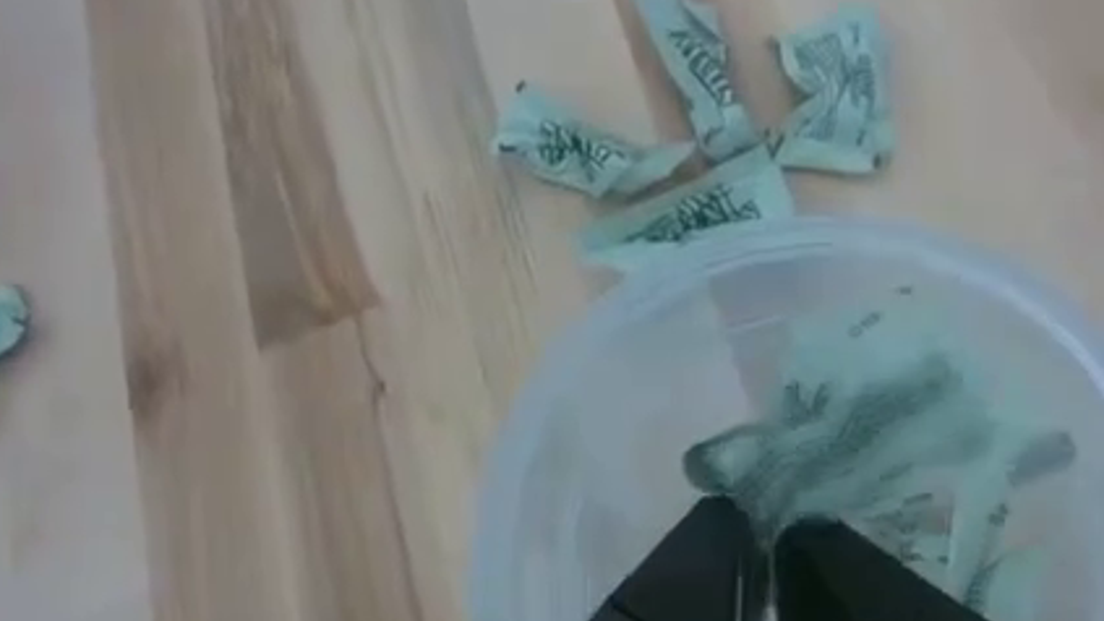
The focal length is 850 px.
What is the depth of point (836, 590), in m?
0.078
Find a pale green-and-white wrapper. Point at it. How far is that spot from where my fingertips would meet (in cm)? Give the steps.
Where the fingertips would meet: at (755, 525), depth ≈ 10.9 cm
Pale green-and-white wrapper: at (685, 30), depth ≈ 23.3 cm
Forward = object depth − fingertip depth = 23.3 − 10.9 = 12.4 cm
Right of the fingertips ≈ -0.7 cm
Down from the fingertips ≈ -11.6 cm
Total distance = √(forward² + right² + down²) = √(12.4² + (-0.7)² + (-11.6)²) = 17.0 cm
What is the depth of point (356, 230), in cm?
24.8
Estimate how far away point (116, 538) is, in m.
0.239
